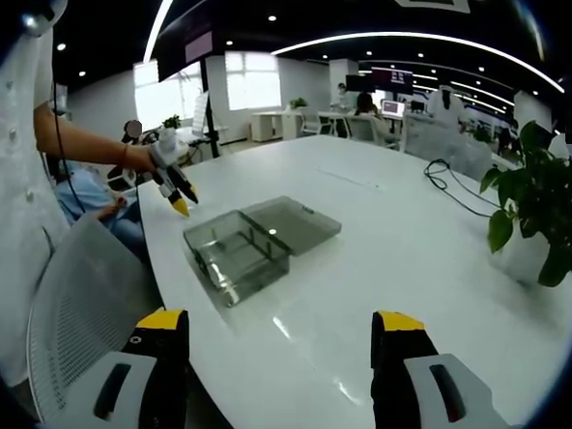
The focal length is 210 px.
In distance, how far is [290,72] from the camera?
5137 millimetres

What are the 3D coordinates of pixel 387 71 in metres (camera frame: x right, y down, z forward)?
(1.357, -1.906, 1.980)

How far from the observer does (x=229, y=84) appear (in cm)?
436.5

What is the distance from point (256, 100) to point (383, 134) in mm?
4317

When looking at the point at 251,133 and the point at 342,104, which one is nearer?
the point at 342,104

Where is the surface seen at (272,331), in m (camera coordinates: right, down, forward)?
(-0.015, 0.140, 0.215)

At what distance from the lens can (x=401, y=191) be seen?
0.533m

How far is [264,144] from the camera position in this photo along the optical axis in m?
4.660

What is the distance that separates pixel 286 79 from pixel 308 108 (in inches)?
95.97

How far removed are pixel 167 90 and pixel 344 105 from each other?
398.3 cm

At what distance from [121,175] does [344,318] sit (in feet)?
8.161

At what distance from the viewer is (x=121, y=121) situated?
3.152 meters

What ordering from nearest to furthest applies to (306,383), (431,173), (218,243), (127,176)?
(306,383), (218,243), (431,173), (127,176)

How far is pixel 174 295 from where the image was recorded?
0.848ft

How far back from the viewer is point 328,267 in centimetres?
30.5

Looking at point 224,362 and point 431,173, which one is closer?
point 224,362

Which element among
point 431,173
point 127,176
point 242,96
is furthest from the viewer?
point 242,96

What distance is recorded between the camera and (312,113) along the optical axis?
11.418 feet

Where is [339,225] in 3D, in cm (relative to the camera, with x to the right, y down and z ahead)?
(9.2, 1.9, 34.5)

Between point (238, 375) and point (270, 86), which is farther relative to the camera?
point (270, 86)

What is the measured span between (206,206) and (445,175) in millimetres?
932

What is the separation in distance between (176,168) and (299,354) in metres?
0.473

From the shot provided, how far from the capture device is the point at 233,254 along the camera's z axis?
13.30 inches
